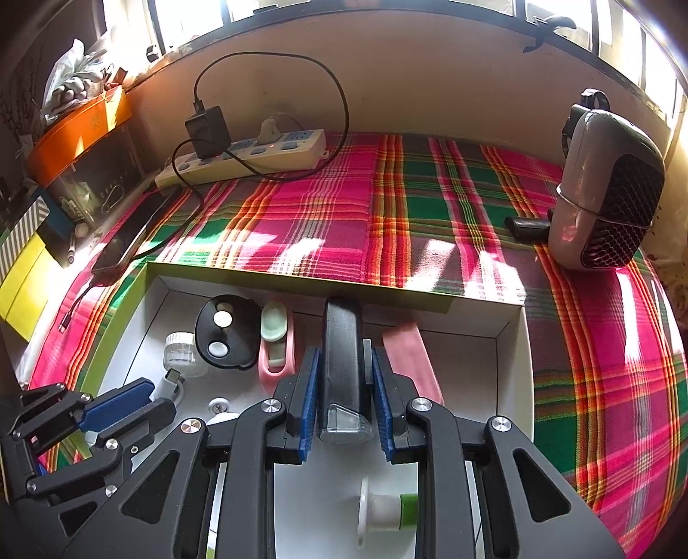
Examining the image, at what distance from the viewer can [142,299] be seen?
0.154 meters

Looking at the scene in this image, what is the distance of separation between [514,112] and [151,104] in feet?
2.003

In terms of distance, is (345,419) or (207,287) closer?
(345,419)

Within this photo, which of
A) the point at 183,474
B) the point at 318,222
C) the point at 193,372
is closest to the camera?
the point at 183,474

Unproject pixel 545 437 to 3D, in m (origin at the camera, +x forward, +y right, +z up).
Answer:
(0.095, 0.111, -0.082)

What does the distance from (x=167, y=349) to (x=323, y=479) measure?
0.357 ft

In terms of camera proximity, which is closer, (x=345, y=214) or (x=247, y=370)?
(x=247, y=370)

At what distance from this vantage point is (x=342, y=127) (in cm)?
34.1

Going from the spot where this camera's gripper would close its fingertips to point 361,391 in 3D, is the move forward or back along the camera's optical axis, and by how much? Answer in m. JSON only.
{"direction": "back", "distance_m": 0.028}

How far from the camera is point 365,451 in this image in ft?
0.357

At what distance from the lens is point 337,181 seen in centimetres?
25.5

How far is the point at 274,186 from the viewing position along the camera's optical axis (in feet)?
0.869

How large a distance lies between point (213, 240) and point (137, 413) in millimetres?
160

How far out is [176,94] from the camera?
0.971 feet

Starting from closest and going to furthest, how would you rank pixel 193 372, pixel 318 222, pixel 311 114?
pixel 193 372 < pixel 318 222 < pixel 311 114

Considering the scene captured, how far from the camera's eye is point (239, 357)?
0.430ft

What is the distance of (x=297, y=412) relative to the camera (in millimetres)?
77

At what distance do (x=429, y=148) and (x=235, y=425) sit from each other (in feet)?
1.158

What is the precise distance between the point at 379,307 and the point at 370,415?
55mm

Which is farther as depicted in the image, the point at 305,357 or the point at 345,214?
the point at 345,214

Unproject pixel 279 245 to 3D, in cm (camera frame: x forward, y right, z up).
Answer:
(19.9, -4.8, 3.3)

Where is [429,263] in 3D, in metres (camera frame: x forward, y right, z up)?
(0.175, 0.060, 0.017)

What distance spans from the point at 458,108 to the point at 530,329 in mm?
315

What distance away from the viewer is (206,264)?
0.194m

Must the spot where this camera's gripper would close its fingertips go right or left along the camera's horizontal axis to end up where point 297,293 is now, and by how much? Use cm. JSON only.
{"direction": "left", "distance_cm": 2.5}

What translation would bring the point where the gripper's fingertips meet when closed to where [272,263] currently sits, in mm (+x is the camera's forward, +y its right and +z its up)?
(57, -51, 55)

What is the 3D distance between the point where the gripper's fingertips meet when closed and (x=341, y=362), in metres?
0.022
